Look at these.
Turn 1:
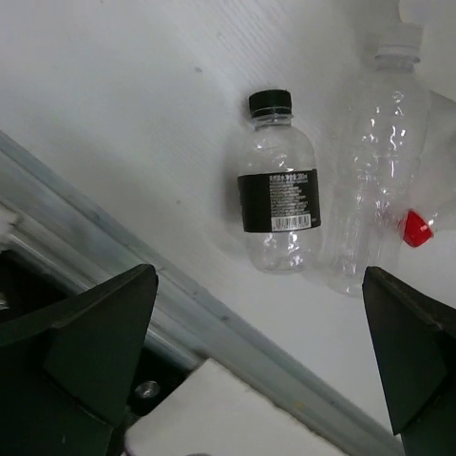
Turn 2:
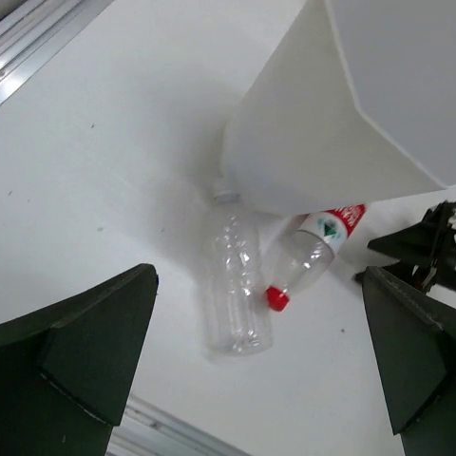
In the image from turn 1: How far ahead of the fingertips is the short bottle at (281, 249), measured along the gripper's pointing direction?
8.2 centimeters
